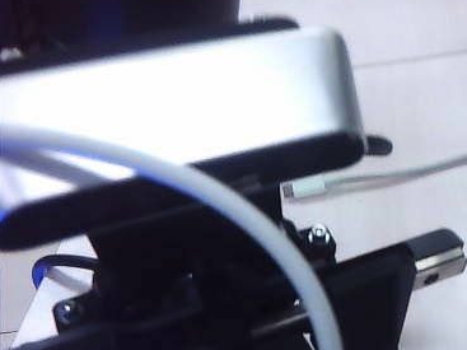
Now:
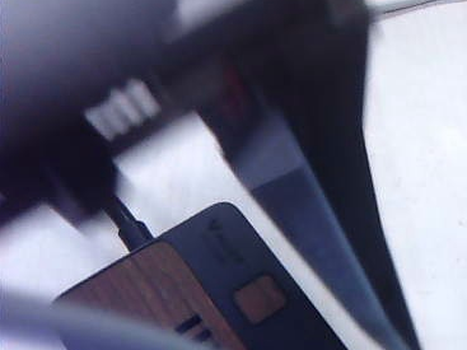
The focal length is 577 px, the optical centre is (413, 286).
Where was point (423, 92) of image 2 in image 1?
hidden
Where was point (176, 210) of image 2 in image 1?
hidden
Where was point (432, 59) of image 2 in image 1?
[456, 208]
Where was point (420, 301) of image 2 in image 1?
out of view
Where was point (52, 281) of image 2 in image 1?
out of view
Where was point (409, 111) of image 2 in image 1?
hidden
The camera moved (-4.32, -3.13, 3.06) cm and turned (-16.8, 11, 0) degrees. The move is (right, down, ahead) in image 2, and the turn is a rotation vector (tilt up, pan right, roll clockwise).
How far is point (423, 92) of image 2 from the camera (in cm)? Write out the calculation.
Match in image 1: hidden, so can't triangulate
Depth: about 25.0 cm
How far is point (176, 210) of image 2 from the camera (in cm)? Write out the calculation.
Match in image 1: hidden, so can't triangulate
Depth: about 23.2 cm
